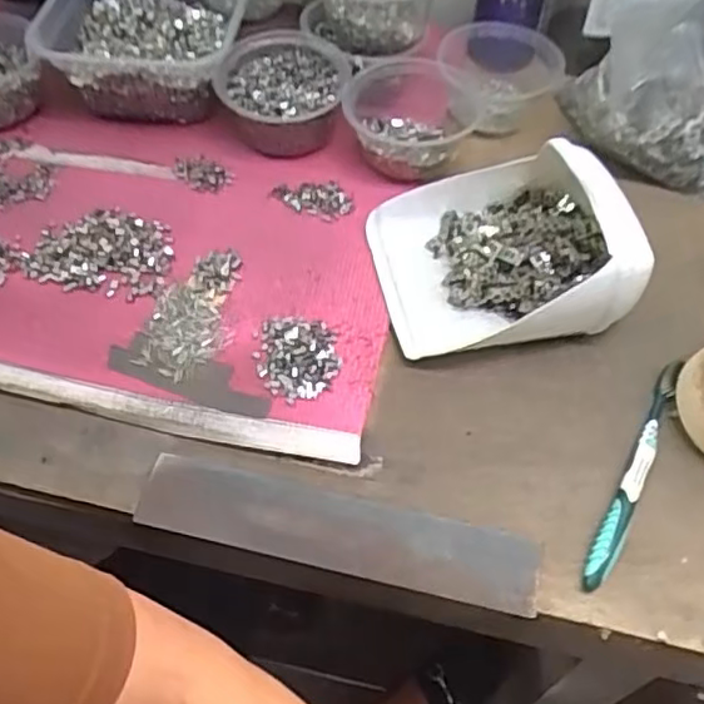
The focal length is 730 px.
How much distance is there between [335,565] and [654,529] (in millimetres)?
201

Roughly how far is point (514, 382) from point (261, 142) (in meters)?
0.299

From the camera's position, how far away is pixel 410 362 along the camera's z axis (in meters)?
0.521

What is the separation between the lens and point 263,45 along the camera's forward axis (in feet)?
2.136

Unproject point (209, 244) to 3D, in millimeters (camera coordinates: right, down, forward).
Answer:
(-113, -85, 581)

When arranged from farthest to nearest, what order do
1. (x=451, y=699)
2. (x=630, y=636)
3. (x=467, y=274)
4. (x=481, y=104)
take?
(x=451, y=699) → (x=481, y=104) → (x=467, y=274) → (x=630, y=636)

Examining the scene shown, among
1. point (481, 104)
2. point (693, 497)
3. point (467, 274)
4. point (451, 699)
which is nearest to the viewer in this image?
point (693, 497)

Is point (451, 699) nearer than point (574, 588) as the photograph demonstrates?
No

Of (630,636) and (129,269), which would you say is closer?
(630,636)

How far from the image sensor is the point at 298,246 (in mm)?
578

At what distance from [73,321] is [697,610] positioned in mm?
454

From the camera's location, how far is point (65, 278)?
55.1cm

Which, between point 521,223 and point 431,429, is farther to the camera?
point 521,223

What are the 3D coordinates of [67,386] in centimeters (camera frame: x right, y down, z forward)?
(-19.4, 2.3, 49.9)

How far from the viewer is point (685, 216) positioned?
0.618 metres

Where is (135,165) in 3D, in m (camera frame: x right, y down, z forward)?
(-0.185, -0.159, 0.627)

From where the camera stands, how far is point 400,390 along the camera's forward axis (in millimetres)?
513

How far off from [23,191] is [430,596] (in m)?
0.454

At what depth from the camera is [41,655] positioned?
0.281 meters

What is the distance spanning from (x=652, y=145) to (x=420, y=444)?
13.52 inches

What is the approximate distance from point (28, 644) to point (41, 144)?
0.492 metres

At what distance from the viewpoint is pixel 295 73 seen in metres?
0.639

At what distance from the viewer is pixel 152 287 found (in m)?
0.549
